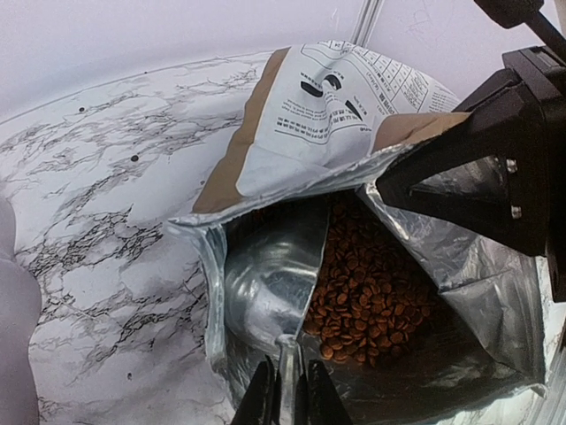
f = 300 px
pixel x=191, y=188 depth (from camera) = 30 centimeters
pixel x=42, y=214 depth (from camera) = 24 centimeters
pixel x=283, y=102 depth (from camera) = 17 centimeters
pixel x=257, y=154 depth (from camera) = 14 centimeters
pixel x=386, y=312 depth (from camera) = 19 centimeters
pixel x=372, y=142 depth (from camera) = 13 centimeters
